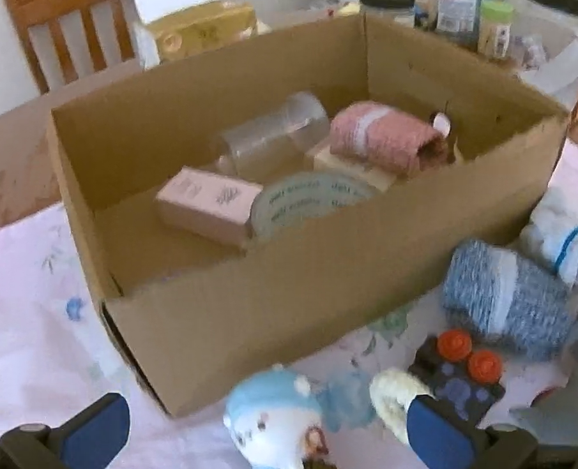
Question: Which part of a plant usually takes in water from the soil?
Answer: The roots

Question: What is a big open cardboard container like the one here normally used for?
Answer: Storing or carrying things

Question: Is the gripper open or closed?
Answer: The gripper is open, with its two fingers well apart.

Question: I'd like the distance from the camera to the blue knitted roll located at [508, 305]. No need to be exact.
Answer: 24 centimeters

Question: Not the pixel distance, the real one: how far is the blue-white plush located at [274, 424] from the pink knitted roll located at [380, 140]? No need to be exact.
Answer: 21 centimeters

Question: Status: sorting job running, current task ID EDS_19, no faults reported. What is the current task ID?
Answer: The current task ID is EDS_19.

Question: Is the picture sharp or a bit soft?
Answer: The picture is a bit soft and blurry, with little fine detail.

